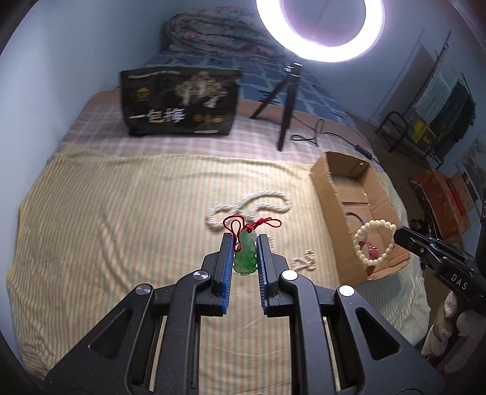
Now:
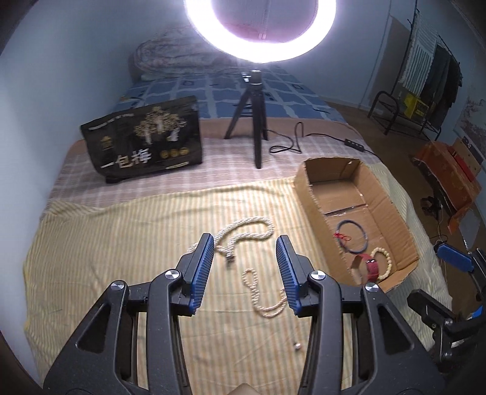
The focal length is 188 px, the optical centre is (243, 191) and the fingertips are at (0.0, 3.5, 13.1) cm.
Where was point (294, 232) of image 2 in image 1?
[308, 211]
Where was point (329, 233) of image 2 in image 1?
[341, 215]
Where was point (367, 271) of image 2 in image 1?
[369, 254]
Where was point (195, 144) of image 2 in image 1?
[228, 115]
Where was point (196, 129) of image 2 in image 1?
[234, 102]
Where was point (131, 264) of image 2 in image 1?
[150, 215]
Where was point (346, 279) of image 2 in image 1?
[351, 258]
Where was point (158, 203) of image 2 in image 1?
[185, 161]
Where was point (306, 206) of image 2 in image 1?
[320, 191]
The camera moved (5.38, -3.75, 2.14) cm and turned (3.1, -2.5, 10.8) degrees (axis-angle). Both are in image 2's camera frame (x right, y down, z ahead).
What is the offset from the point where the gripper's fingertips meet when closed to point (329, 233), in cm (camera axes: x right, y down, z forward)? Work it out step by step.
Same point in image 1: (341, 215)
Lens distortion: too large to triangulate
Depth ≈ 24.1 cm
Right of the camera ≈ 12.1 cm
Down from the camera ≈ 5.9 cm
From the fingertips = (right, down, depth) - fingertips = (12.1, 5.9, 24.1) - (0.0, 3.5, 13.1) = (12.1, 2.4, 11.0) cm
Would closing now pinch that exact spot? no
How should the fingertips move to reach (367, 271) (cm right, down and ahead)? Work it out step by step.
Same point in image 1: (369, 254)
Lens distortion: too large to triangulate
Depth ≈ 20.0 cm
Right of the camera ≈ 17.3 cm
Down from the camera ≈ 11.0 cm
From the fingertips = (right, down, depth) - fingertips = (17.3, 11.0, 20.0) - (0.0, 3.5, 13.1) = (17.3, 7.5, 6.9) cm
Would closing now pinch that exact spot? no
